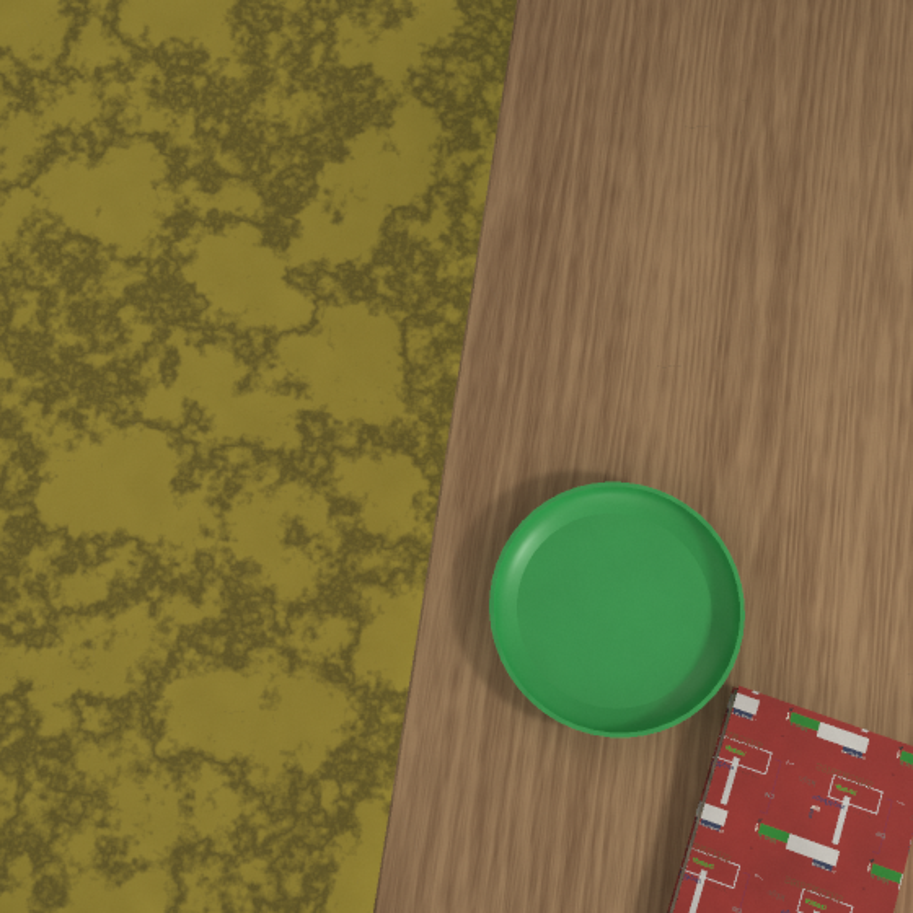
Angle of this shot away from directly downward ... 13 deg
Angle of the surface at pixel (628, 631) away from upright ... 90 deg
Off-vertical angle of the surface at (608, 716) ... 64 deg
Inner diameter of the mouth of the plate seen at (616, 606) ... 17.4 centimetres
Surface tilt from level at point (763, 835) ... 0 deg
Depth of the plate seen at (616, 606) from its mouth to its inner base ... 1.6 centimetres
